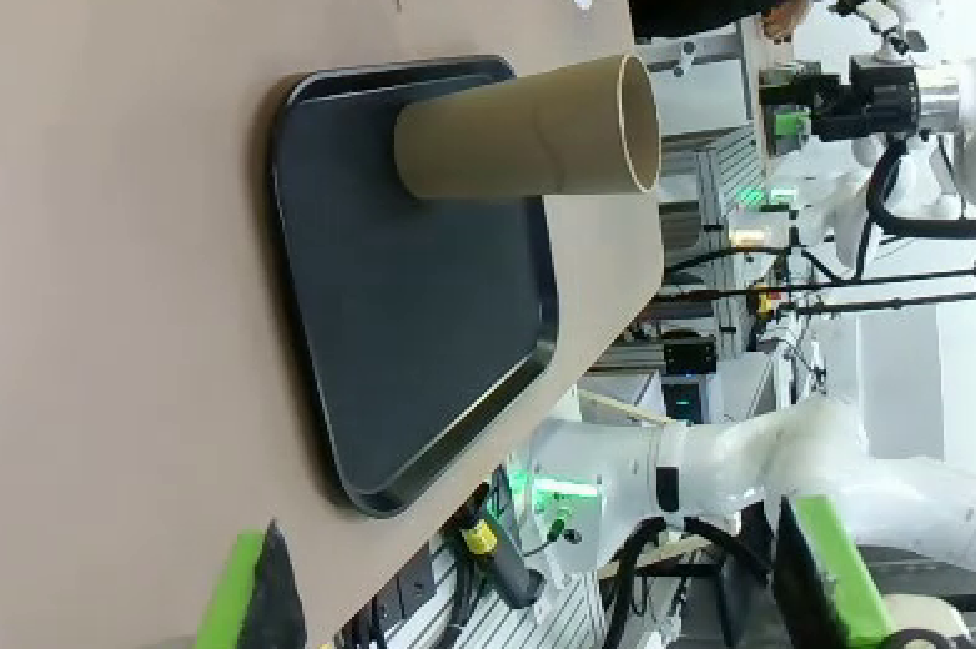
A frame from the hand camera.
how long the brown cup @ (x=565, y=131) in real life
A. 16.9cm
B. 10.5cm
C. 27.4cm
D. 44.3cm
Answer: A.
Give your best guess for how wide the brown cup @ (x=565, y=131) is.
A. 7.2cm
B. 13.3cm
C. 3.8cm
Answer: A.
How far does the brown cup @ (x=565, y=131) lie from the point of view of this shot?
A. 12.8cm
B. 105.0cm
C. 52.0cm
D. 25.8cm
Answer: C.
